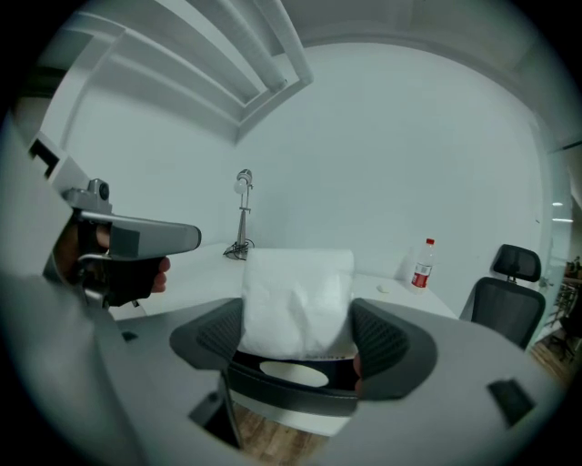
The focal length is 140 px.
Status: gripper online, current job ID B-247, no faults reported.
**Question:** The tissue seen at (298, 301) — depth (cm)? Digits only.
**Answer:** 8.1

**Question:** Distance from camera: which is greater, pixel (346, 340) or pixel (309, 225)?
**Answer:** pixel (309, 225)

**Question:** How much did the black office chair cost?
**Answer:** I can't tell from the photo.

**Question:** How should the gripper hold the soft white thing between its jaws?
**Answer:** Squeeze it gently so it stays put without being crushed.

**Question:** how much further is pixel (258, 206) than pixel (275, 255) from the cam
Measure in cm. Digits only.
**Answer:** 68.6

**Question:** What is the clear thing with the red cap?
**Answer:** A plastic bottle

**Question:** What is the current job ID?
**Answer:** B-247

**Question:** Tell me how far into the scene pixel (228, 145) sits, measured from the camera. Measure in cm. Digits only.
**Answer:** 79.7

